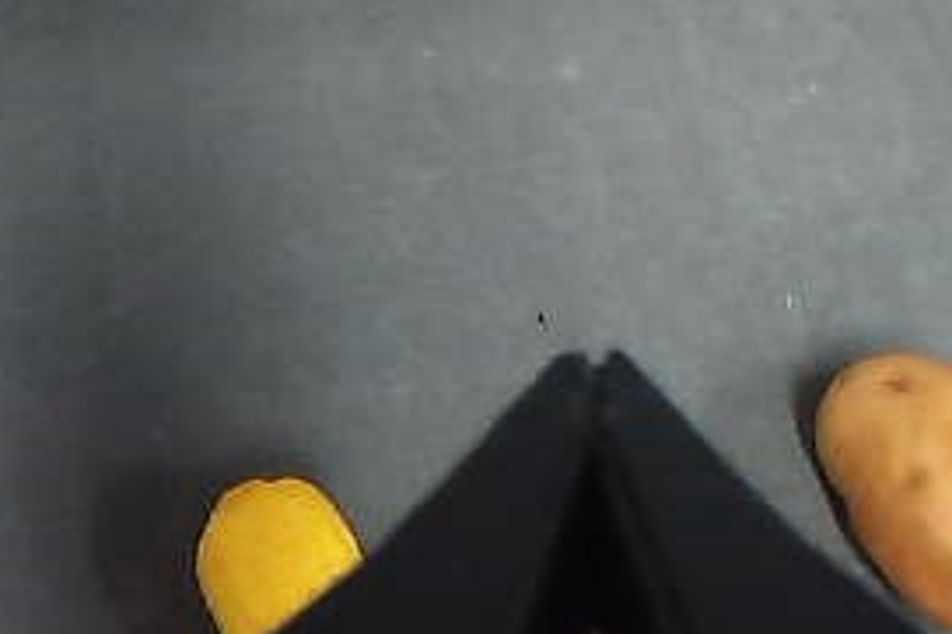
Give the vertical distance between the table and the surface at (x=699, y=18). Its height is 0.000 metres.
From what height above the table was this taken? The camera is at 0.482 metres.
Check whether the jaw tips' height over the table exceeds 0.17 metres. yes
